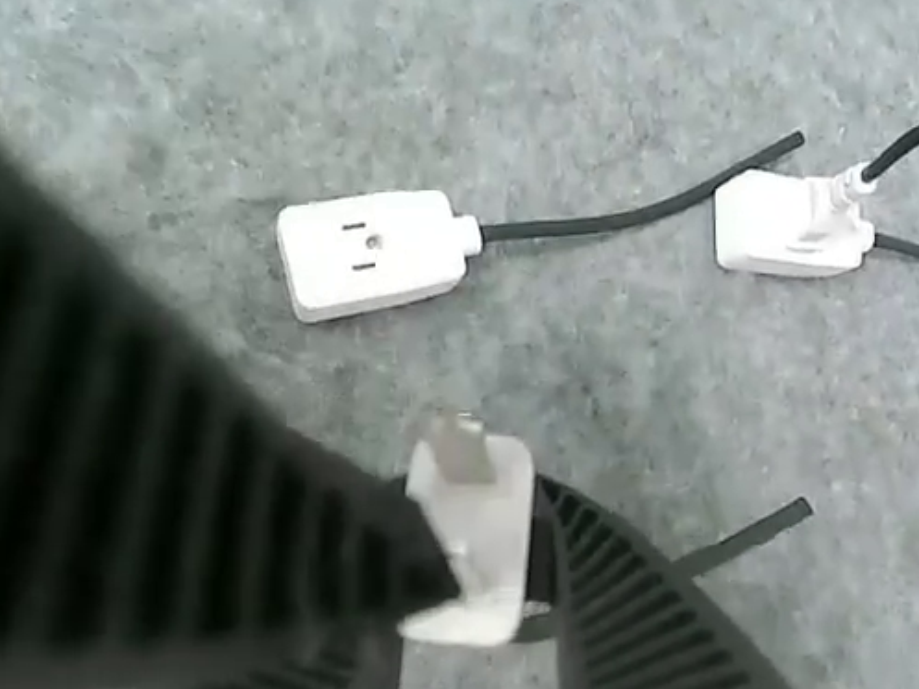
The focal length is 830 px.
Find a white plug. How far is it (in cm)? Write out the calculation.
Pixel: (381, 250)
Edge pixels: (286, 266), (479, 234)
Apparent span = sqrt((479 - 286)^2 + (266 - 234)^2) = 196 px
Physical span: about 5.6 cm
Depth = focal length * physical span / apparent span = 830 * 5.6 / 196 = 23.7 cm
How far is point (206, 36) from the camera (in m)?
0.247
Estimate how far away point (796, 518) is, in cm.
27.9
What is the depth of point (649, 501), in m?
0.263
